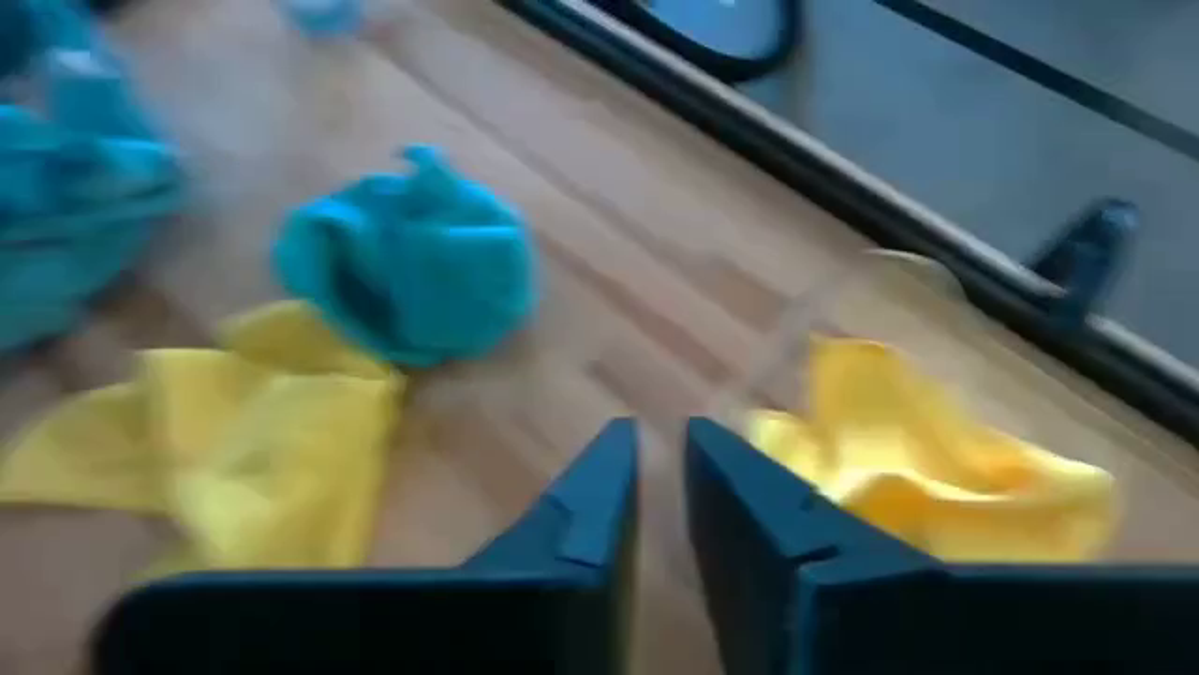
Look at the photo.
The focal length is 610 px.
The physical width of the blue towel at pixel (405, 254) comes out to 12.4 centimetres.
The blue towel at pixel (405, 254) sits 32.7 centimetres from the camera.
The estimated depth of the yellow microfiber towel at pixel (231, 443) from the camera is 31.9 centimetres.
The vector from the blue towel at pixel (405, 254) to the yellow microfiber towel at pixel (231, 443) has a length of 13.6 centimetres.
